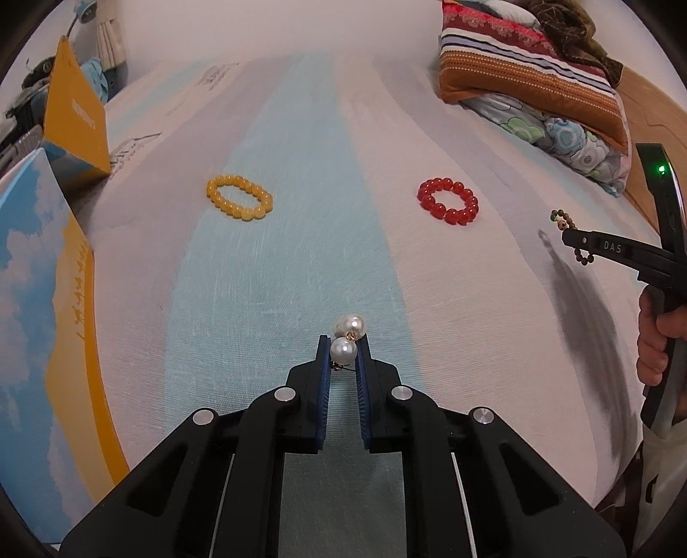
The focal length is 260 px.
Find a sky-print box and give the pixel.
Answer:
(39, 308)

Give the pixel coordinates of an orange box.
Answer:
[77, 115]

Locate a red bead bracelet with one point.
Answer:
(449, 201)

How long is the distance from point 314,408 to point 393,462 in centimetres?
7.4

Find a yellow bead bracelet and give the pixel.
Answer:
[239,197]

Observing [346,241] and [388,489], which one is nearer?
[388,489]

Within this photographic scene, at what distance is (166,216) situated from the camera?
7.67 inches

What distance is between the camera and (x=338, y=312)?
0.16m

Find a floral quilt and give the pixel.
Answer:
[567, 136]

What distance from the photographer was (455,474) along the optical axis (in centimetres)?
4.4

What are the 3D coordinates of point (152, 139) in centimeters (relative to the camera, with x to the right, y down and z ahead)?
(-32.3, -24.5, 31.4)

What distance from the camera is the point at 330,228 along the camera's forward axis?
0.662ft

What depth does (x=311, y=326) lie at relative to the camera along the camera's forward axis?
0.15 m

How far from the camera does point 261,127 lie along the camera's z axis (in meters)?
0.33

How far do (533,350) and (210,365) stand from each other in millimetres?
218

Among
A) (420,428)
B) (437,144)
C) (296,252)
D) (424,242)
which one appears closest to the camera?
(420,428)

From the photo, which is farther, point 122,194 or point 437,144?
point 437,144

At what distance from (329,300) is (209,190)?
0.16 m

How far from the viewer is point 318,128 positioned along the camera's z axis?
0.34 m

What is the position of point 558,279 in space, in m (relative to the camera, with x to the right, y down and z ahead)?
(0.223, -0.003, 0.204)

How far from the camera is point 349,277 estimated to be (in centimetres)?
17.5

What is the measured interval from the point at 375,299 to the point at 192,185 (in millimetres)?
214
